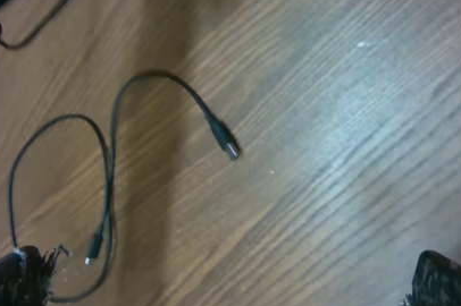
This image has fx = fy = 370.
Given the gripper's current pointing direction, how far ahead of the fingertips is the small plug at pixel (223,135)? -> Roughly 9.1 inches.
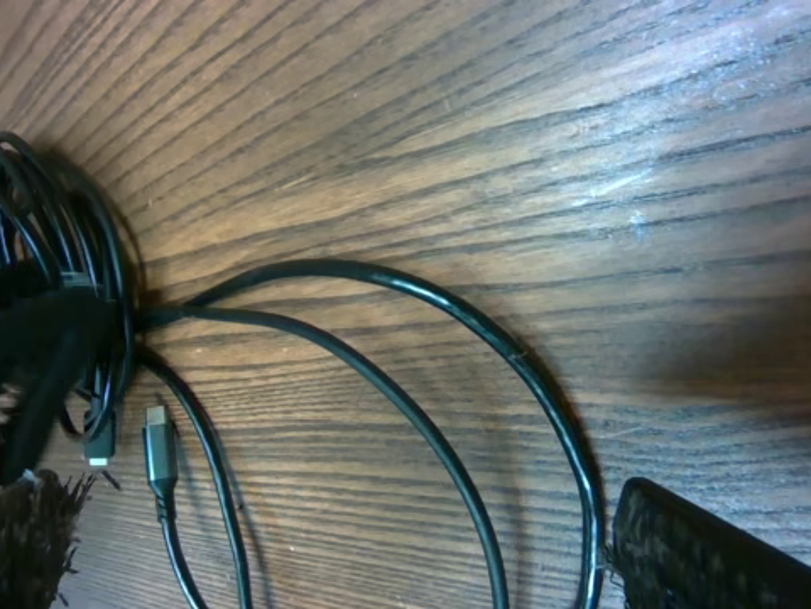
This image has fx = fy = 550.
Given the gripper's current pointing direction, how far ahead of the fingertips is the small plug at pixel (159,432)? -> Roughly 3.9 inches.
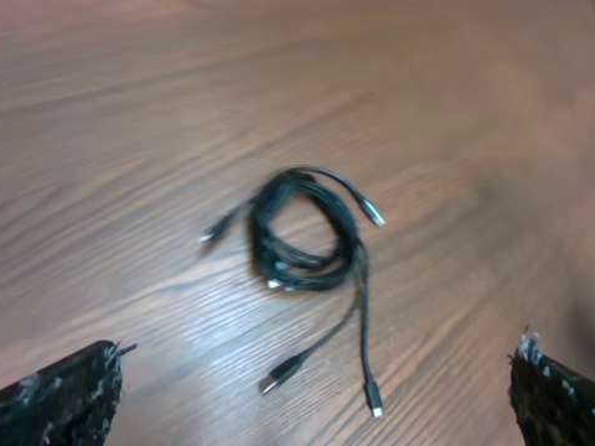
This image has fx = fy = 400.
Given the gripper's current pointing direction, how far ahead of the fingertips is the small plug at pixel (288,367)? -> Roughly 7.6 inches.
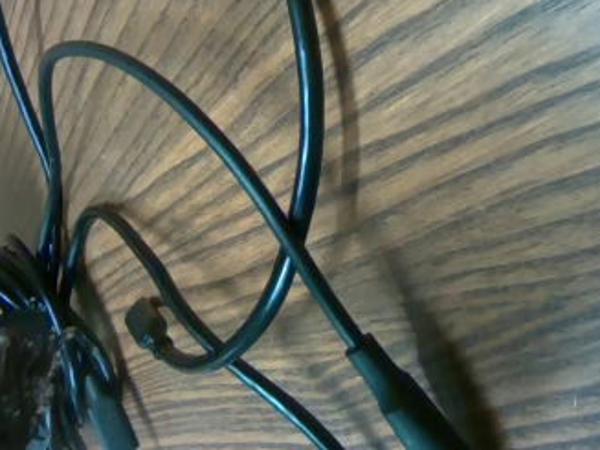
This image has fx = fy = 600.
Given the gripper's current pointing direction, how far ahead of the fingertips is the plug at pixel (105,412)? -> Roughly 4.1 inches.
